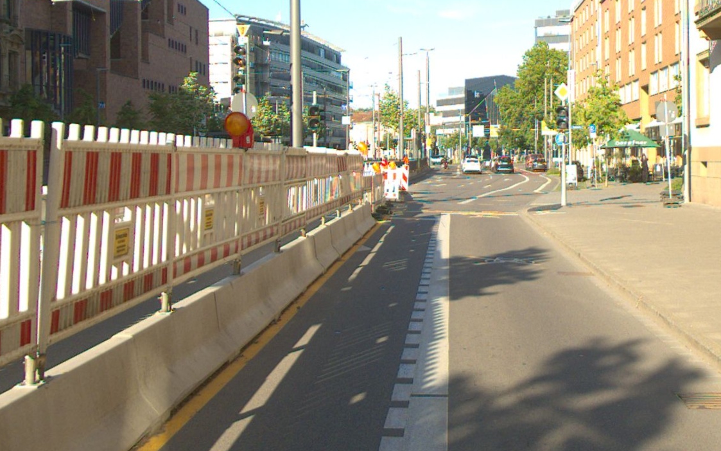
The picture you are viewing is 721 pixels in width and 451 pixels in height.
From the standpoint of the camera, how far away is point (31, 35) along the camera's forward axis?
7140 cm

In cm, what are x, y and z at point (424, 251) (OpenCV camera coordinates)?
(105, 41, 1710)

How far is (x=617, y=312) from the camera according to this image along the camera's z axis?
10481 mm

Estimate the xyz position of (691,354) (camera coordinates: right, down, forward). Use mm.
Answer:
(2656, 1001, 8185)

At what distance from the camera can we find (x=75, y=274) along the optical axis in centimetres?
510

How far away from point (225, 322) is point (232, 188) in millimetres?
1070

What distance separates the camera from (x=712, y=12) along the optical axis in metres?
24.5

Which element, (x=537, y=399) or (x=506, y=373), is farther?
(x=506, y=373)

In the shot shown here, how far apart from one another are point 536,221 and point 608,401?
18669 mm

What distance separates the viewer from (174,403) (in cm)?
637

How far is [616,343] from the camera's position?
8823mm

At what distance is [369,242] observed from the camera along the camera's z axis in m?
18.7

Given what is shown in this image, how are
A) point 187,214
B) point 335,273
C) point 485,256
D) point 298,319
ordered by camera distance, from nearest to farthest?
point 187,214 < point 298,319 < point 335,273 < point 485,256

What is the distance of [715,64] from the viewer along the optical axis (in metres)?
27.6

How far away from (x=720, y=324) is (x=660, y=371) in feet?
6.11

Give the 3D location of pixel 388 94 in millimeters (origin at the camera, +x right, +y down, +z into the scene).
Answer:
(1891, -8560, 70798)

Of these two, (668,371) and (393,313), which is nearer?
(668,371)

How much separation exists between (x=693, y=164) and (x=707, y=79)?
2.61 meters

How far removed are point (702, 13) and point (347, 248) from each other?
14.1m

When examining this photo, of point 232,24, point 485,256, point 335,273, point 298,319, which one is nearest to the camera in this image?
point 298,319

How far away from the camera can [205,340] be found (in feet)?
24.4

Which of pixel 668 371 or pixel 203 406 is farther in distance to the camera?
pixel 668 371

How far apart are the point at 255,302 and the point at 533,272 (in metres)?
6.05
